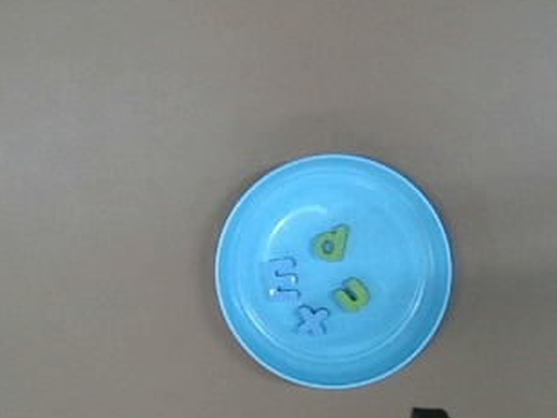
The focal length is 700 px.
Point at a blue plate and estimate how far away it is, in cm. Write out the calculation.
Position in the image: (335, 270)
Opposite edges: (216, 272), (451, 272)
Apparent size = 451 - 216 = 235 px
True size ≈ 19.9 cm
Distance = focal length * true size / apparent size = 700 * 19.9 / 235 = 59.3 cm
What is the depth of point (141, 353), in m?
0.628
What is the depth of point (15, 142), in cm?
62.6
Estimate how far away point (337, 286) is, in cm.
61.4
